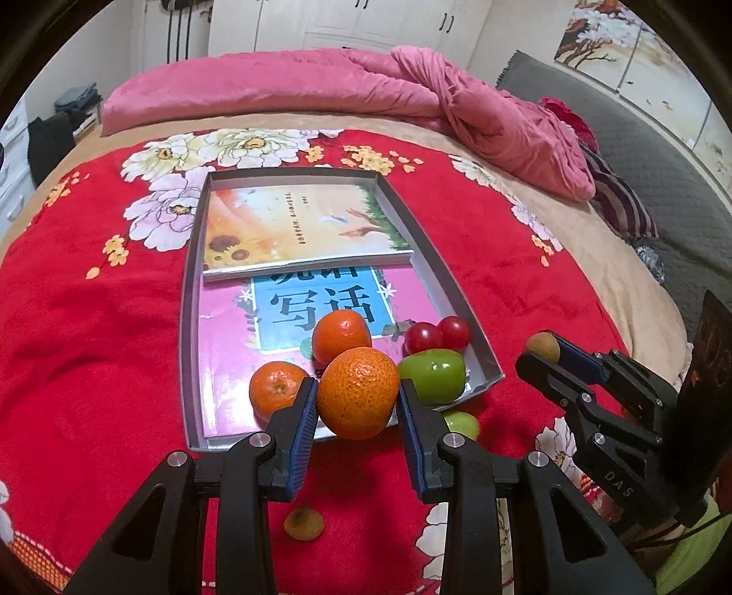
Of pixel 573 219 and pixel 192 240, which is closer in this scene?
pixel 192 240

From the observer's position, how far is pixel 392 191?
0.328 meters

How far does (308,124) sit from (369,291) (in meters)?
0.461

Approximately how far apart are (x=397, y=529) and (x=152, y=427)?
0.183 m

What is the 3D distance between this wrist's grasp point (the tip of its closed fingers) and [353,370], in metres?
0.030

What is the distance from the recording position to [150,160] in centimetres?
28.9

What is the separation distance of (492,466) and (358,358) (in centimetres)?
6.3

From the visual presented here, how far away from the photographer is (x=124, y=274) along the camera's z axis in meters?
0.191

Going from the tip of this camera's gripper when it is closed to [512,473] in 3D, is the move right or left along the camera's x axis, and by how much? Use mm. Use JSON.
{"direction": "right", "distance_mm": 46}

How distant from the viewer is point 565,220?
1.725ft

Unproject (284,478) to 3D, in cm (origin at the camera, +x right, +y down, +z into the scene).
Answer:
(-2.1, 4.6, 6.7)

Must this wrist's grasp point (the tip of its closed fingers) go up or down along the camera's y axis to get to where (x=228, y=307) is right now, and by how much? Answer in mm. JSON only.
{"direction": "up", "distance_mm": 39}

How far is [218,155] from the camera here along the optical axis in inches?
13.12

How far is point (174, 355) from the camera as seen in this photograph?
0.178 m

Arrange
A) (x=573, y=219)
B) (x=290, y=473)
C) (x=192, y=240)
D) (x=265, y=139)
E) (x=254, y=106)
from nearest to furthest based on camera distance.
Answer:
(x=290, y=473) < (x=192, y=240) < (x=265, y=139) < (x=254, y=106) < (x=573, y=219)

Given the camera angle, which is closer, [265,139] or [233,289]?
[233,289]

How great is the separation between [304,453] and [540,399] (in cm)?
24.4

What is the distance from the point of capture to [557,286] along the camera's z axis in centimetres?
33.0

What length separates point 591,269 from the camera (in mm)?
418

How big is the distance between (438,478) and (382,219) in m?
0.294

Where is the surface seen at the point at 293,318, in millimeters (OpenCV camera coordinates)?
(-54, 4, 221)

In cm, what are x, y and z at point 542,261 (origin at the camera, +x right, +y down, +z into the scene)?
(27.0, -7.7, 35.2)

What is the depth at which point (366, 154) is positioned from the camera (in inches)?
15.94

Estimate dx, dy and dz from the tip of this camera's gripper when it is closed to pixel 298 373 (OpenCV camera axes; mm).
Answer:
(-37, 1, 32)

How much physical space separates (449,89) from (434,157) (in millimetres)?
342

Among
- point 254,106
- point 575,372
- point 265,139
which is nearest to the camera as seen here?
point 575,372

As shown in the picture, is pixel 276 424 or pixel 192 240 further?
pixel 192 240
